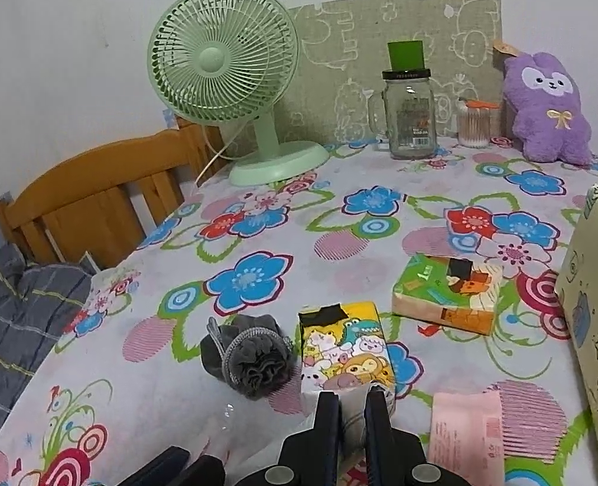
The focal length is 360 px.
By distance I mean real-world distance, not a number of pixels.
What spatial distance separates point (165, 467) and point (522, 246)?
12.79 inches

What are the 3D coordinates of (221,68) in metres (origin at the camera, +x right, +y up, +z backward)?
(-0.110, 0.239, -0.448)

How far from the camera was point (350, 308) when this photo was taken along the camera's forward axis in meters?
0.235

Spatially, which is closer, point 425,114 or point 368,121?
point 425,114

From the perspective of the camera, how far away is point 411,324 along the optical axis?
0.791 ft

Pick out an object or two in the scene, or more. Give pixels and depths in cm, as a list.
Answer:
- yellow cartoon tissue pack (345, 348): 20.4 cm
- purple plush (549, 108): 44.2 cm
- green-orange tissue pack (449, 291): 23.2 cm
- cotton-swab pot (475, 126): 54.0 cm
- pink wipes pack (467, 450): 14.3 cm

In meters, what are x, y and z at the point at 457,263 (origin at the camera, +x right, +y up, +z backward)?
(0.118, -0.012, -0.255)

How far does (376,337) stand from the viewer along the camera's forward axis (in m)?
0.206

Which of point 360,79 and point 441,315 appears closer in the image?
point 441,315

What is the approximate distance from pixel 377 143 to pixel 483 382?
53.8 cm

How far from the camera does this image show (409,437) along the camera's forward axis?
0.086 m

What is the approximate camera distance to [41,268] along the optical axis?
915 millimetres

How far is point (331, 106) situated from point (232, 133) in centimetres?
21.4

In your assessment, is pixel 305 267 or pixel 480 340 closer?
pixel 480 340

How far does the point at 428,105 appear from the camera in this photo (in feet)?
1.620

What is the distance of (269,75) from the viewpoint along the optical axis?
18.45 inches

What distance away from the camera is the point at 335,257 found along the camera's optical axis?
338mm

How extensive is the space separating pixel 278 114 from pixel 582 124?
554mm
